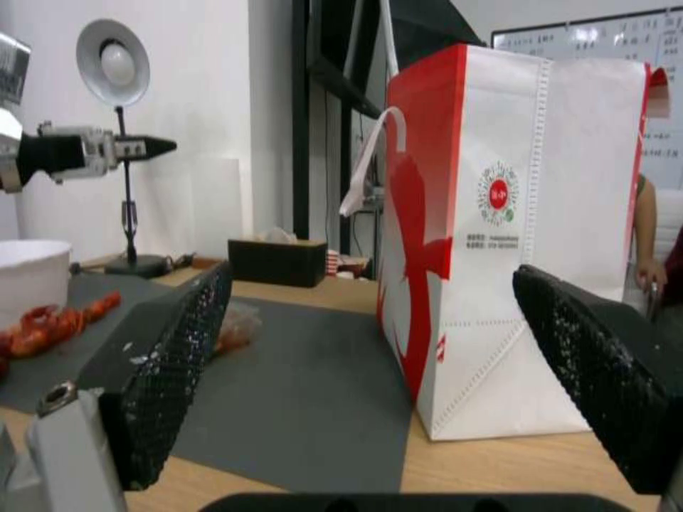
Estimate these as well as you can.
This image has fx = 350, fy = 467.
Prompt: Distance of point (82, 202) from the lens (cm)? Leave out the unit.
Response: 115.5

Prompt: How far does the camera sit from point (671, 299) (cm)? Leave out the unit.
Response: 149.0

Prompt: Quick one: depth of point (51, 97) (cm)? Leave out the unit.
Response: 112.1

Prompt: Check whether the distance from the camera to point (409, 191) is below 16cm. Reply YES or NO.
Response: NO.

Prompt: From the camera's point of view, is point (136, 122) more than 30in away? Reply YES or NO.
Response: YES.

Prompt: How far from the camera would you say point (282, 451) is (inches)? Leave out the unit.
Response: 13.9

